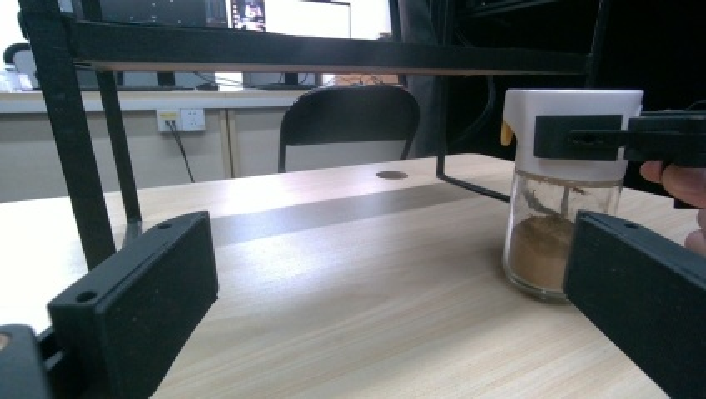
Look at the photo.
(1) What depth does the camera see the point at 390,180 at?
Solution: Approximately 0.67 m
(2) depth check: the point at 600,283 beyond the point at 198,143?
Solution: No
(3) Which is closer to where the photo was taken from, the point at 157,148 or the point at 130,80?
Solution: The point at 157,148
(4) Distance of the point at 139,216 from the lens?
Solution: Approximately 0.46 m
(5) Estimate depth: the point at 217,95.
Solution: Approximately 1.55 m
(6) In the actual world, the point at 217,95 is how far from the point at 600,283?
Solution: Approximately 1.68 m
